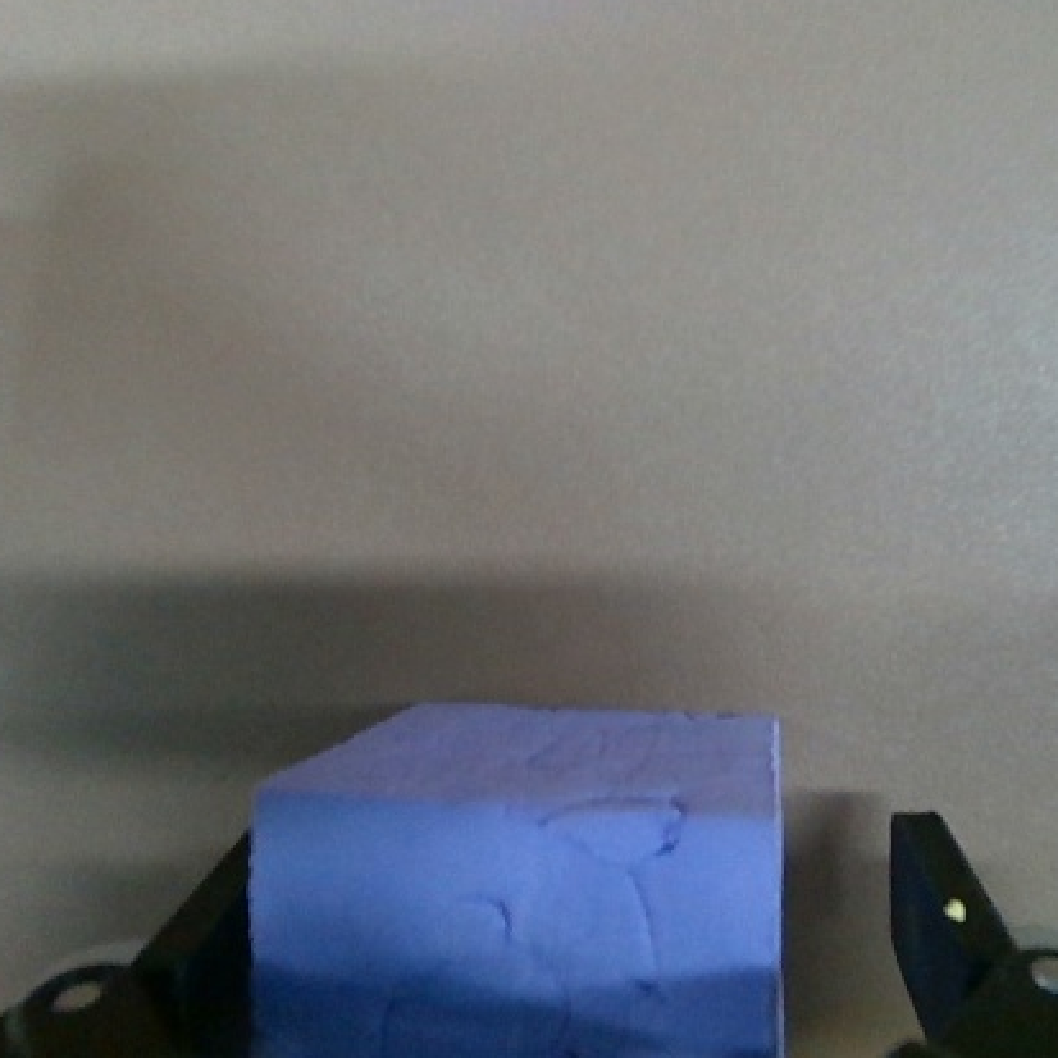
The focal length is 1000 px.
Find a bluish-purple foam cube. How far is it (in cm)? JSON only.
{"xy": [503, 892], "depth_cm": 10.3}
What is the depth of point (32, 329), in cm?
18.5
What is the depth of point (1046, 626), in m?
0.164
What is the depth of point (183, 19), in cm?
18.5
